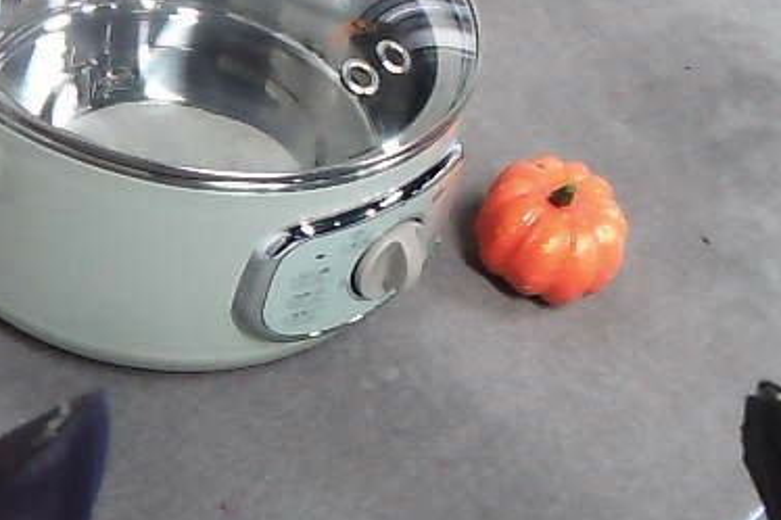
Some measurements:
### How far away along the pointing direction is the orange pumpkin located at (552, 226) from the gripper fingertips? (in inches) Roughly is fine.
14

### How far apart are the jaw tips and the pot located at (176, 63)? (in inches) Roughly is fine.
16

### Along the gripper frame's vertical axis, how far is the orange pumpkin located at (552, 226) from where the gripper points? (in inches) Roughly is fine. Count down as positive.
4

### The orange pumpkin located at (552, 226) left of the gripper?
No

